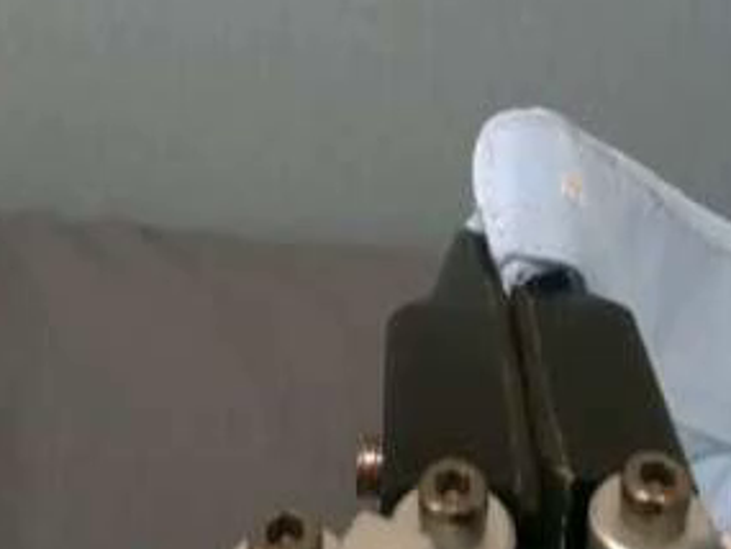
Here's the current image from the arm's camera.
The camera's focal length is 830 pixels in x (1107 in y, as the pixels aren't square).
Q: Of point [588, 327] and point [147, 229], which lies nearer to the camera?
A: point [588, 327]
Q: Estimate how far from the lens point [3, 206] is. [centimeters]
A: 49.3 cm
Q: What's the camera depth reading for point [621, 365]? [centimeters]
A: 11.2 cm
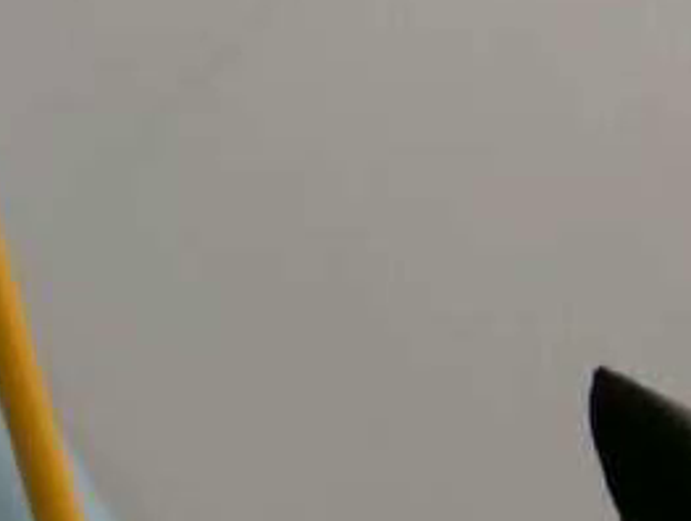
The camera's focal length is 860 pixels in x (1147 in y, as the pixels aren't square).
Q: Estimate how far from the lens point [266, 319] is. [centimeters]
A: 68.0 cm
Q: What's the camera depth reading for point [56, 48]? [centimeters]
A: 71.6 cm
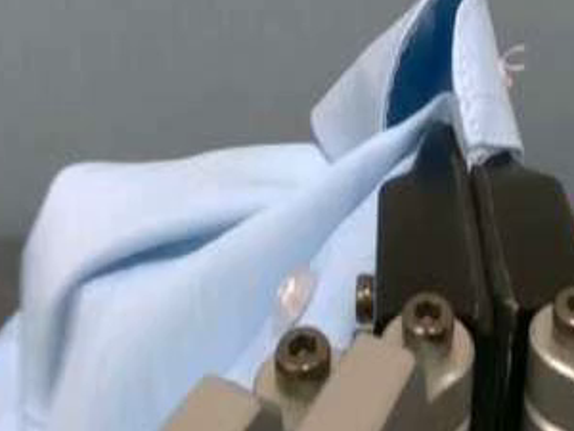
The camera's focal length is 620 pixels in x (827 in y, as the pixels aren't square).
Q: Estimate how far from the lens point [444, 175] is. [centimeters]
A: 12.4 cm
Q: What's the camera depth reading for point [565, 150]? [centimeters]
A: 61.3 cm
